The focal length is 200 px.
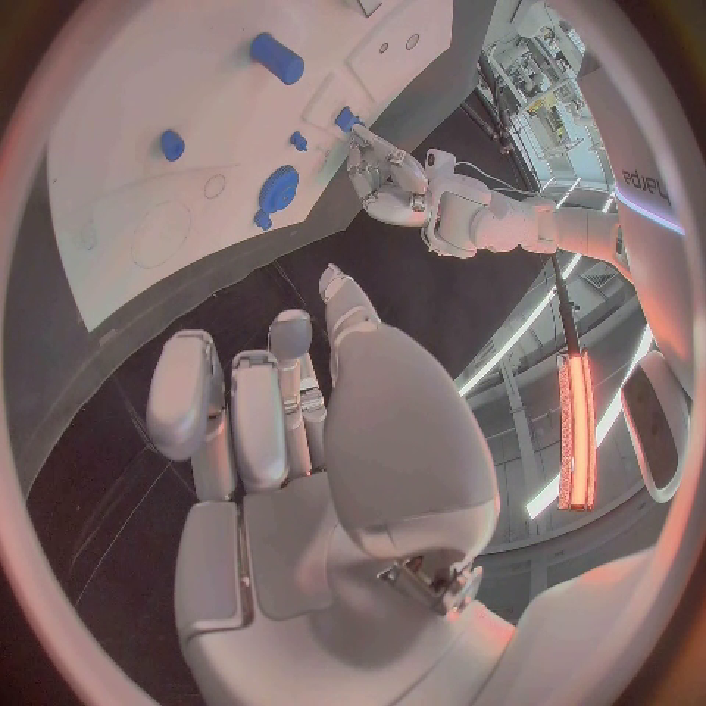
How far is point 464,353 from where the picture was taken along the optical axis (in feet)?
3.856

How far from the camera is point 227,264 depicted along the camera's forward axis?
0.899 ft

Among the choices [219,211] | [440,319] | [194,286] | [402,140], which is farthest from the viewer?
[440,319]

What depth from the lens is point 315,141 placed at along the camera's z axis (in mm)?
202

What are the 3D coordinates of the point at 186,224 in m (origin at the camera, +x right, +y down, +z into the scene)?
(-0.158, -0.101, 0.140)

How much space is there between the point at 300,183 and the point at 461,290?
42.67 inches

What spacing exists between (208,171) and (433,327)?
45.68 inches

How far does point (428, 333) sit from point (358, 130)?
102.0 centimetres

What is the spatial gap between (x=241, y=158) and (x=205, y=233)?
0.268ft

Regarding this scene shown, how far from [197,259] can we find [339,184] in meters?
0.319

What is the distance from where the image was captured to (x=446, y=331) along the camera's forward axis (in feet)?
3.651

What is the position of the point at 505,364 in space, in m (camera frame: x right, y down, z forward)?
(2.189, 0.123, 2.220)

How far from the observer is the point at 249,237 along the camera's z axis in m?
0.264

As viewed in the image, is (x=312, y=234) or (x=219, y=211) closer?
(x=219, y=211)

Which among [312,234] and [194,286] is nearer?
[194,286]

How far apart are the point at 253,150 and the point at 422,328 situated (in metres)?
1.086

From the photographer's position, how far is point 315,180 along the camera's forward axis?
0.288m

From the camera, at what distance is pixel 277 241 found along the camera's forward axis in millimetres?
371

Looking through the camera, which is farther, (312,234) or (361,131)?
(312,234)

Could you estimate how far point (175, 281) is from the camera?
0.190m

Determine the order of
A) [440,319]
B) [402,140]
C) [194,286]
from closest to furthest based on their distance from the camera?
[194,286], [402,140], [440,319]

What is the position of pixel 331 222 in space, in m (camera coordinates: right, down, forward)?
(-0.046, -0.319, 0.556)

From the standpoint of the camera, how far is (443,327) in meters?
1.101
